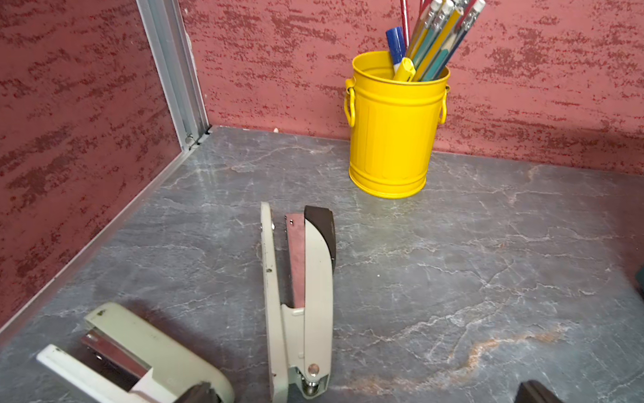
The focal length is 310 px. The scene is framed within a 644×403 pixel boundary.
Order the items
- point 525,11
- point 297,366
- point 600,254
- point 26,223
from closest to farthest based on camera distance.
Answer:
point 297,366, point 600,254, point 26,223, point 525,11

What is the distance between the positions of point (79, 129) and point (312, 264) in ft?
0.910

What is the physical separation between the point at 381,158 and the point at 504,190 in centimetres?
16.0

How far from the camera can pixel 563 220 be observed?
0.304m

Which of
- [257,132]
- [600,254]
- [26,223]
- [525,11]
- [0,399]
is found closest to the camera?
[0,399]

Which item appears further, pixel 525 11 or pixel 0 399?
pixel 525 11

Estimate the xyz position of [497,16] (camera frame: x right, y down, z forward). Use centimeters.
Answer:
(20.2, -19.8, 34.4)

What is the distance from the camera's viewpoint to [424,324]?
219mm

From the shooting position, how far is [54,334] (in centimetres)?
22.6

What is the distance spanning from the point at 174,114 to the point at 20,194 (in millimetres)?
206

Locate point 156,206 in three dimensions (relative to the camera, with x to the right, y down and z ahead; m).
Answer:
(-0.157, 0.006, 0.328)

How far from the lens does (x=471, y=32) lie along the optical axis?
1.180ft

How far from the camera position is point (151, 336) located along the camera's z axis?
0.630 ft

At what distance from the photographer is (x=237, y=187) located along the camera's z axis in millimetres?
352

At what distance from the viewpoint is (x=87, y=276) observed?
0.264 meters

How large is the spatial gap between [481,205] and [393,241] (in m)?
0.118

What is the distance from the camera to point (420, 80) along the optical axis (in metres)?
0.268

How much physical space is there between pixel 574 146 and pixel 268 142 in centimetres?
42.4

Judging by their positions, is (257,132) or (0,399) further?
(257,132)

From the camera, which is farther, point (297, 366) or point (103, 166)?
point (103, 166)

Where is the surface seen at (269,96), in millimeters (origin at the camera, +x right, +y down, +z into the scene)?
(-69, -135, 462)

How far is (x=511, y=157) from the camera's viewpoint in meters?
0.434

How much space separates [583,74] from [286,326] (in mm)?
438
